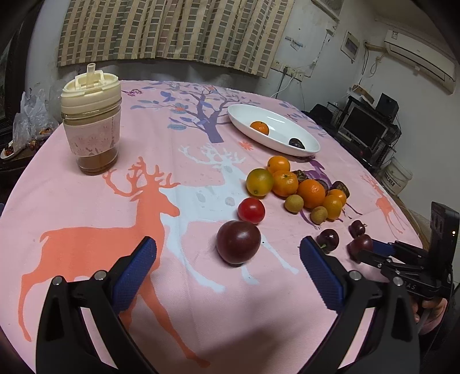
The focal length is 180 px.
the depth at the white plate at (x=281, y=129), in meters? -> The white plate at (x=281, y=129) sits about 0.488m away.
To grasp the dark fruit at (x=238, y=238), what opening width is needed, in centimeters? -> Somewhere near 3.9cm.
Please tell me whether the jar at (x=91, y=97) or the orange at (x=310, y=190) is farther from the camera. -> The orange, by depth.
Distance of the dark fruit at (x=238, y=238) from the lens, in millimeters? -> I'd say 144mm.
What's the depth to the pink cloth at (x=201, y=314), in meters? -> The depth is 0.115m.
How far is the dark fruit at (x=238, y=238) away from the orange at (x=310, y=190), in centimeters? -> About 14.8cm, straight-line.
